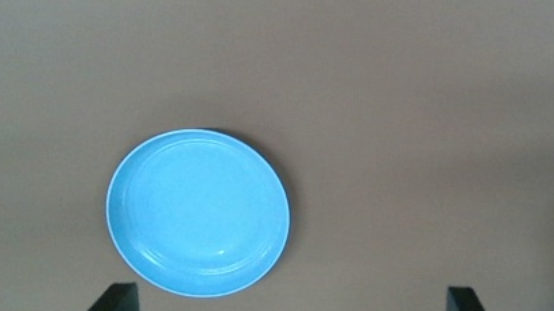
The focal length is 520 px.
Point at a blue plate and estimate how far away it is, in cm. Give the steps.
Position in the image: (198, 208)
Edges: (107, 213), (289, 213)
Apparent span = 289 - 107 = 182 px
Actual span ≈ 20.0 cm
Distance = focal length * actual span / apparent span = 520 * 20.0 / 182 = 57.1 cm
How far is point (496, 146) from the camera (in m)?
0.576
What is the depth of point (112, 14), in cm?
53.5
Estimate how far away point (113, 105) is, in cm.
55.8
